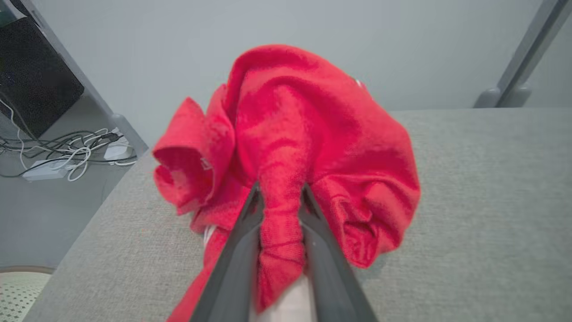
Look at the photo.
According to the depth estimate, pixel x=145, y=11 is 40 cm from the camera.
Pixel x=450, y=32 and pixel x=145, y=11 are 58 cm apart.
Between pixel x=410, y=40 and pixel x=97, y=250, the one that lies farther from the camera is pixel x=410, y=40.
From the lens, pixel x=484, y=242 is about 14 cm away.
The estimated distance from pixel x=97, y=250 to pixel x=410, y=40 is 56 cm.
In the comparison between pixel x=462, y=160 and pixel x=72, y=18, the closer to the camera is pixel x=462, y=160.
